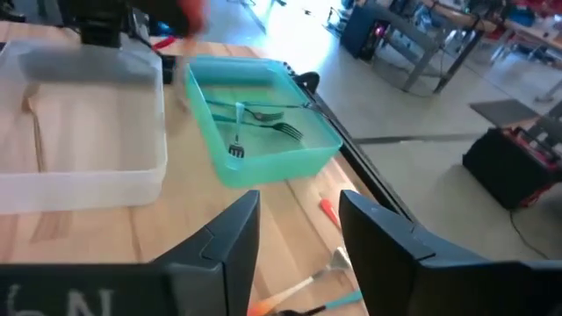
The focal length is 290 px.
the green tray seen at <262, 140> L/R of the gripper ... left
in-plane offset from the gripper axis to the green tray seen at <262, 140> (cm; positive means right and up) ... [-3.9, -9.0]
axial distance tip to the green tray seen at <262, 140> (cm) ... 36.4
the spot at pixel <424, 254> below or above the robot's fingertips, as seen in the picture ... below
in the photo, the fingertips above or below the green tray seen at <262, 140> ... below
